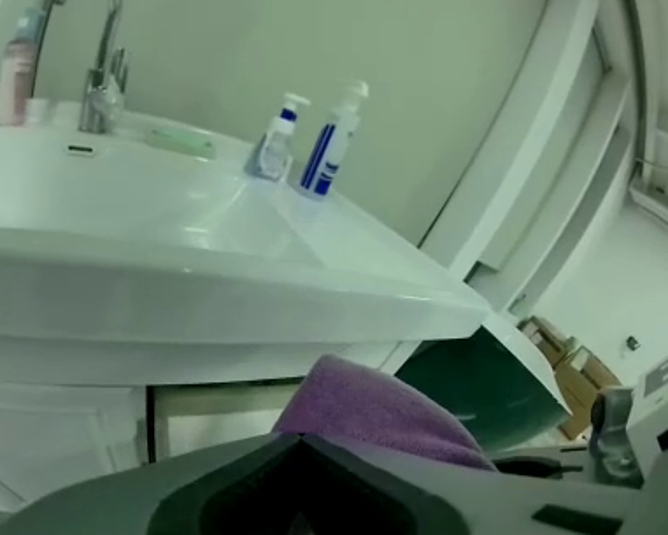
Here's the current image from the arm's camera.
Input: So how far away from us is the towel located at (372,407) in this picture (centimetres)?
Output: 13.7cm
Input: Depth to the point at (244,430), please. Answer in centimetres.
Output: 30.1cm
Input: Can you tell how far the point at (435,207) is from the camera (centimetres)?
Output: 125.7cm
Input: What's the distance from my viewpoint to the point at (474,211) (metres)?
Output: 1.166m
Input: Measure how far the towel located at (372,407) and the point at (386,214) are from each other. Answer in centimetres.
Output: 106.0cm
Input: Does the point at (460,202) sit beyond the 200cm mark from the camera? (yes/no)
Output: no
